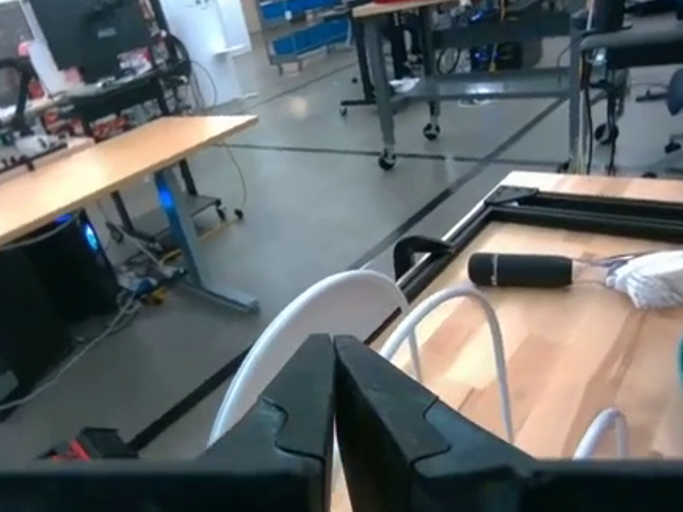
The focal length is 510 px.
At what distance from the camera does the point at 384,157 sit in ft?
10.843

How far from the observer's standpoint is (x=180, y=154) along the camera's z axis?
1808 mm

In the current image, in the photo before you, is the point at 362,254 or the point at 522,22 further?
the point at 522,22

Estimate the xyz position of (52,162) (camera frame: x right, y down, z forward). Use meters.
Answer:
(-1.264, -0.413, 2.096)

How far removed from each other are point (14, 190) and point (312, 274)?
129.7 cm

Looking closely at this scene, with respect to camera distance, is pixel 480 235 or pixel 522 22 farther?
pixel 522 22

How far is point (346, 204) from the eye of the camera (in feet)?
9.782

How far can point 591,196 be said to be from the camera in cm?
75.0

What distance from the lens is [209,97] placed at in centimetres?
540.8

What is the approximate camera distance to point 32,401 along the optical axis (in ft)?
6.271

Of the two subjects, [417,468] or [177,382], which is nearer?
[417,468]

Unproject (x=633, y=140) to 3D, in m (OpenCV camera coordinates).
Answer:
(1.563, -0.624, 2.917)

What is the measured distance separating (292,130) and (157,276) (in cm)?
243.7

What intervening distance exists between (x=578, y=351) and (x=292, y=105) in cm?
504.6

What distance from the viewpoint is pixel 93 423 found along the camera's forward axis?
5.748 ft

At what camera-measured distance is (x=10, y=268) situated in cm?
189.3

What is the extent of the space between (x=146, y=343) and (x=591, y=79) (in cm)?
186.4

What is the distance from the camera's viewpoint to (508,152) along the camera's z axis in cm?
315.6

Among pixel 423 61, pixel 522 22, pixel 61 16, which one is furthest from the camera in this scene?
pixel 423 61

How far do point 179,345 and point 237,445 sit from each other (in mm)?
2165

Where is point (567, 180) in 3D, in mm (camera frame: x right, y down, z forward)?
(348, -116, 830)

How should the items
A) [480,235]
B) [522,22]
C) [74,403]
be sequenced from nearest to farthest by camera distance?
[480,235] < [74,403] < [522,22]

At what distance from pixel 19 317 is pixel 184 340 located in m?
0.672
